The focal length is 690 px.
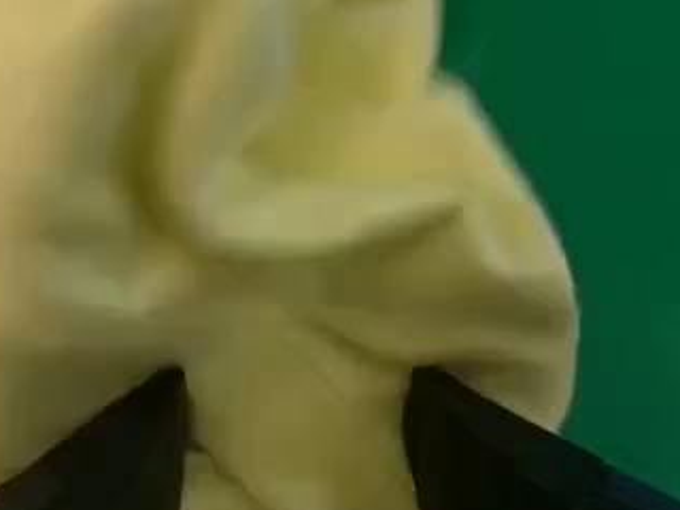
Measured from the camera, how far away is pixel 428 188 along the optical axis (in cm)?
8.9

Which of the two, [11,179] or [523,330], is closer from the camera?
[11,179]

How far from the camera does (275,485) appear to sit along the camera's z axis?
0.300ft

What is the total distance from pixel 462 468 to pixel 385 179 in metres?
0.038

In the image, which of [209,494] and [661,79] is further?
[661,79]

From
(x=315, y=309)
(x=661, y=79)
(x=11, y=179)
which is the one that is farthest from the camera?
(x=661, y=79)

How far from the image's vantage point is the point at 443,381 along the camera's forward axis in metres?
0.103

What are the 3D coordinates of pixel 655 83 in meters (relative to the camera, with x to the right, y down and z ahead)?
(0.048, -0.027, 0.119)

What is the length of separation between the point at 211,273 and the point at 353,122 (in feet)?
0.100

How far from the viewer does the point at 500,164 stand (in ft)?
0.317

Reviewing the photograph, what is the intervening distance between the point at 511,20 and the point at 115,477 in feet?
0.313

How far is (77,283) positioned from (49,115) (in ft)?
0.061

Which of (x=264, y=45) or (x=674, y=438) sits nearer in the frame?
(x=264, y=45)

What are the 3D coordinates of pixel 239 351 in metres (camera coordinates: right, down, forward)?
(-0.013, 0.013, 0.089)

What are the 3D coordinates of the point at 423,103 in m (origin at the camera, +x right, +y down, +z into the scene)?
(0.011, -0.021, 0.101)

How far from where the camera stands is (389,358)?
0.096 metres

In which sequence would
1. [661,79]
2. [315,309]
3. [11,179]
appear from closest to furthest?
[11,179], [315,309], [661,79]

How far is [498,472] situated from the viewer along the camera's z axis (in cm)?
8.0

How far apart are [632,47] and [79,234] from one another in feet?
0.306

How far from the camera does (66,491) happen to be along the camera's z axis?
0.062 meters

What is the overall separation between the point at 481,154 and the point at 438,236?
1.5cm

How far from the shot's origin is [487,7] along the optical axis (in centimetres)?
12.1

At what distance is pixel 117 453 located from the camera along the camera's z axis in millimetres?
72
